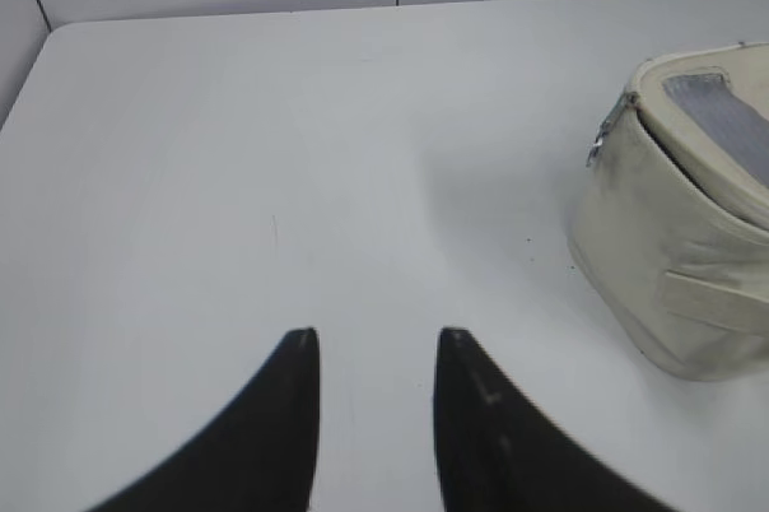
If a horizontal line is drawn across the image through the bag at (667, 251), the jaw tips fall below it.
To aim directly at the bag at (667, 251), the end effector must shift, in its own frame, down.
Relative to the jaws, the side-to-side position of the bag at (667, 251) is 16.7 centimeters to the right.
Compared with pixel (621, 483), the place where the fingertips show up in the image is higher.
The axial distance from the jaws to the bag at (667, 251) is 22.2 centimeters.
